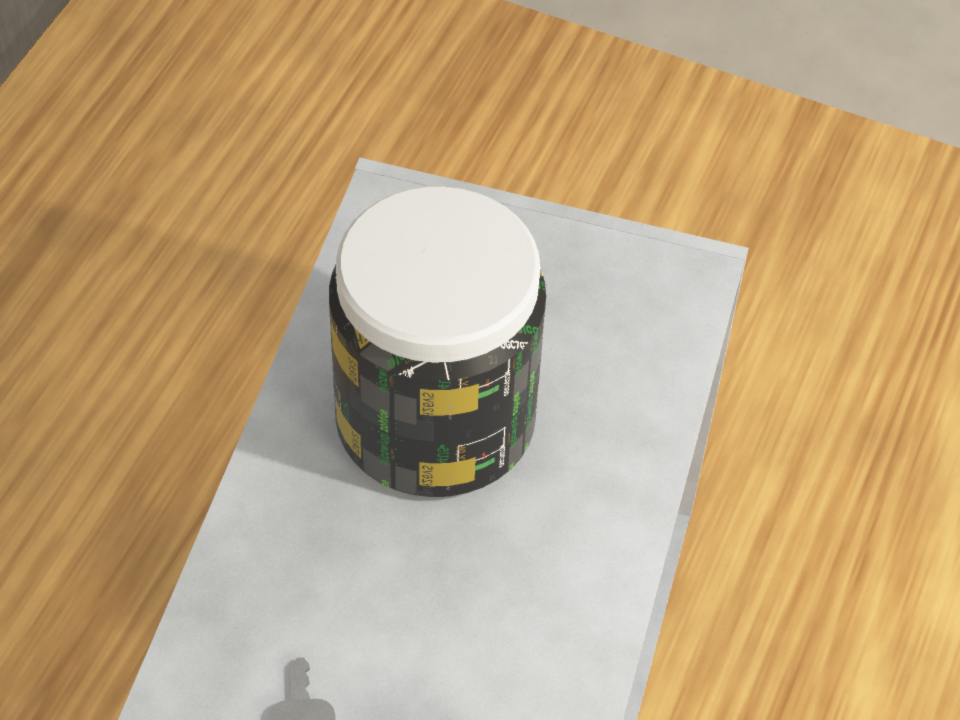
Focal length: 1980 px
Please compare the jar located at (x=436, y=340) and the surface at (x=699, y=448) and say which is nearer to the camera. Reply in plain English. -> The jar located at (x=436, y=340), I think.
Between the surface at (x=570, y=301) and the surface at (x=415, y=152), how much farther out is the latter in metres? Reply in plain English. -> Something like 0.363 m.
What distance separates the surface at (x=102, y=381) from the camera in metres? Reply in plain English. -> Close to 1.149 m.
Tell me the distance between the jar located at (x=436, y=340) and the surface at (x=699, y=448). I need it in metres. Reply in plain English. -> Close to 0.329 m.
How far off is the surface at (x=570, y=301) from the surface at (x=392, y=443) in metres? Reply in plain English. -> 0.137 m
Could you estimate how far the surface at (x=947, y=65) is from the camera in metres? Reply in plain English. -> Its depth is about 2.209 m.
Guess how far the surface at (x=392, y=443) is from the lens. I need it in metres. Reply in plain English. -> The surface at (x=392, y=443) sits about 0.801 m away.
What depth would a depth sensor at the camera report for the surface at (x=325, y=607) in metres? Reply in plain English. -> Looks like 0.802 m.
